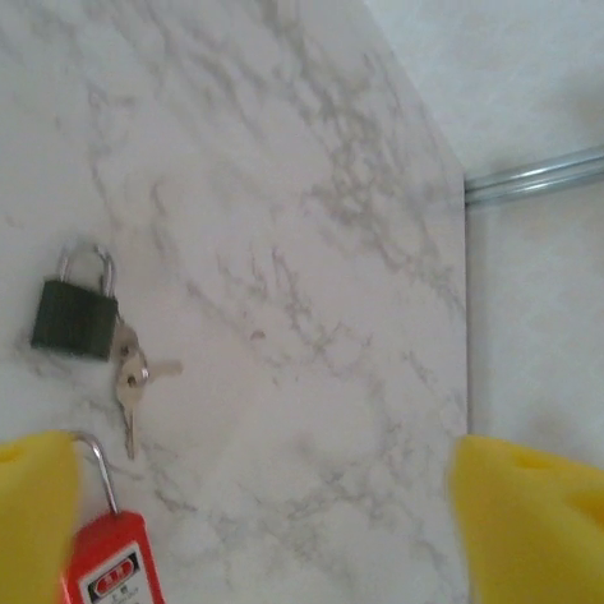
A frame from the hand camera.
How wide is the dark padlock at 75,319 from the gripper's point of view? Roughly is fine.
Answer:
3 cm
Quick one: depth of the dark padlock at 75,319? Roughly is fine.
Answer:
20 cm
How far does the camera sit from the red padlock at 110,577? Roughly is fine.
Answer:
19 cm
